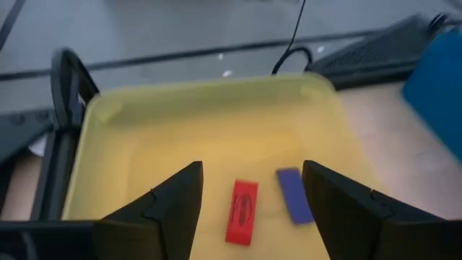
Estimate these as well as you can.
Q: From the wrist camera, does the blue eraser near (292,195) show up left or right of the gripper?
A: With the gripper as reference, the blue eraser near (292,195) sits to the right.
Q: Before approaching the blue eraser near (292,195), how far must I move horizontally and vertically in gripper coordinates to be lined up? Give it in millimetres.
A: The in-plane displacement from the gripper axis to the blue eraser near (292,195) amounts to 42 millimetres to the right and 65 millimetres down.
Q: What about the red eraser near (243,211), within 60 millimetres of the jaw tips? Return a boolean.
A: False
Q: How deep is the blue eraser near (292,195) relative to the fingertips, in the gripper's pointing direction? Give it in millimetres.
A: Moving straight along its axis, the tool tip reaches the level of the blue eraser near (292,195) after 75 millimetres.
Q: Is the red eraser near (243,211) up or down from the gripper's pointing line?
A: To aim directly at the red eraser near (243,211), the end effector must shift, in its own frame, down.
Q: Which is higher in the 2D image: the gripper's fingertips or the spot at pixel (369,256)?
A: In the 2D image, the gripper's fingertips appear higher than the spot at pixel (369,256).
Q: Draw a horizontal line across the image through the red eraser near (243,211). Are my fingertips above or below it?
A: In the image, the fingertips are above the red eraser near (243,211).
